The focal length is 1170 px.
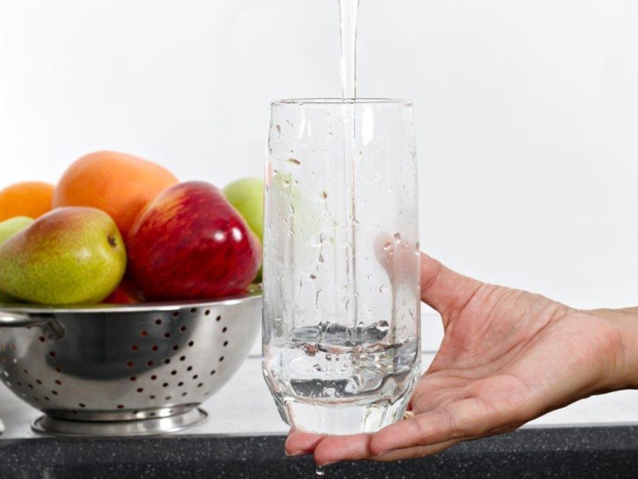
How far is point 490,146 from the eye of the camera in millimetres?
1418

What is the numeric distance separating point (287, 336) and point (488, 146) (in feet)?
2.89

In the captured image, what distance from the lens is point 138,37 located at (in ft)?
4.56

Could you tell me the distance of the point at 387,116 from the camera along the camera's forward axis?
21.7 inches

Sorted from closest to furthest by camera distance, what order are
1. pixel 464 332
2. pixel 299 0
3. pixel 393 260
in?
pixel 393 260 → pixel 464 332 → pixel 299 0

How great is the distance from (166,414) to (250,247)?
157 millimetres

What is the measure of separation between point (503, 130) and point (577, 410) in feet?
1.53

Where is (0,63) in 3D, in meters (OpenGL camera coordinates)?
(-0.38, 0.21, -1.39)

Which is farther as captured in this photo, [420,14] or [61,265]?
[420,14]

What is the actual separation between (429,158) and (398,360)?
0.84 meters

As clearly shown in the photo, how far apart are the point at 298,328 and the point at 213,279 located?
32cm

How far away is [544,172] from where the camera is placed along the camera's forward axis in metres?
1.42

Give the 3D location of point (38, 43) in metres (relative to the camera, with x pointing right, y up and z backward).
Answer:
(-0.33, 0.23, -1.39)

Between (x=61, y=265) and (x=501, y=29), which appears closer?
(x=61, y=265)

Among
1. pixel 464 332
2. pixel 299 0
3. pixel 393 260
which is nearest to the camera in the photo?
pixel 393 260

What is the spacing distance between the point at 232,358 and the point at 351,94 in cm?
44

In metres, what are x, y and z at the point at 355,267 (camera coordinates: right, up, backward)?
(0.02, -0.01, -0.56)

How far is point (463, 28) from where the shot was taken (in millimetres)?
1399

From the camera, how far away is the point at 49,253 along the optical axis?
0.85 metres

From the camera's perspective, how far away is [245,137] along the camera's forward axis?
1.41m

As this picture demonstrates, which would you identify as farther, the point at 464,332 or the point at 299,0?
the point at 299,0

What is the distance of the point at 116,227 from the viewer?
35.6 inches

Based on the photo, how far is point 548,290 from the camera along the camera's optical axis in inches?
56.4
